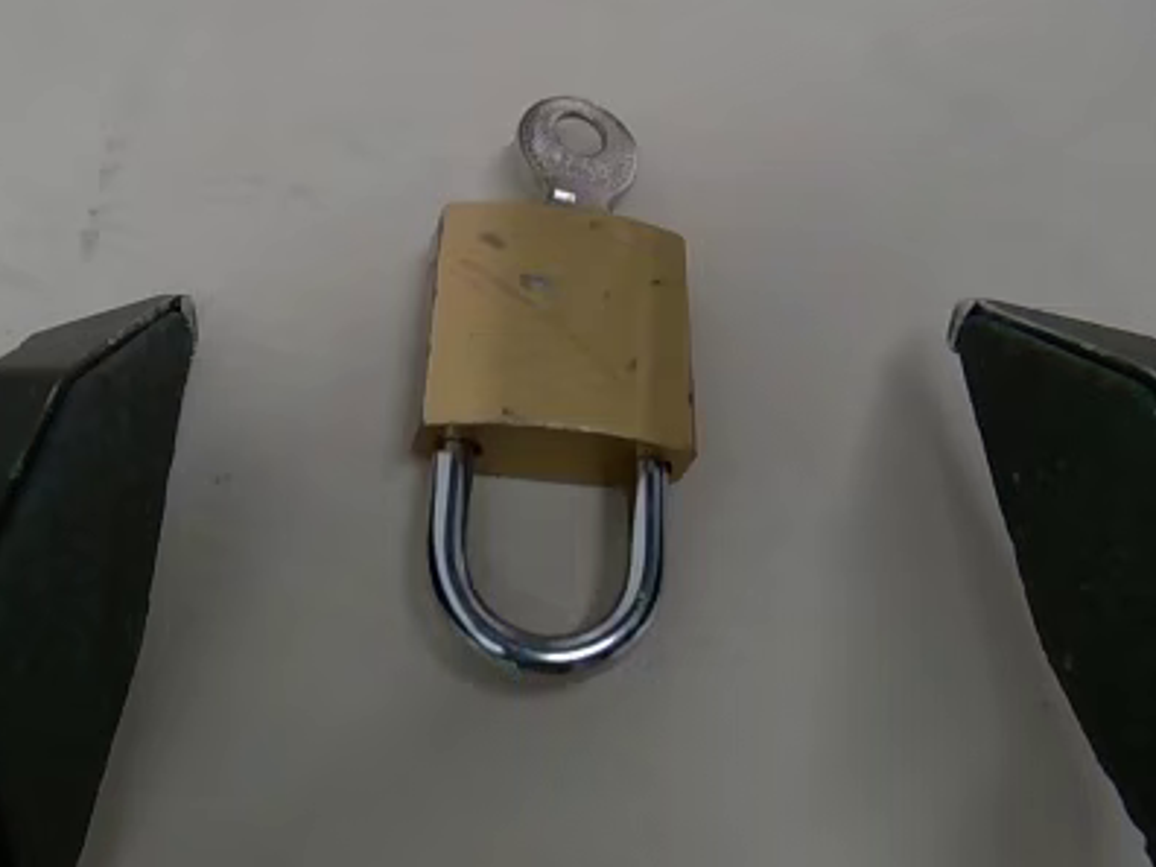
Ignore everything else; how wide is the brass padlock? Tell me briefly.
I'd put it at 22 mm.
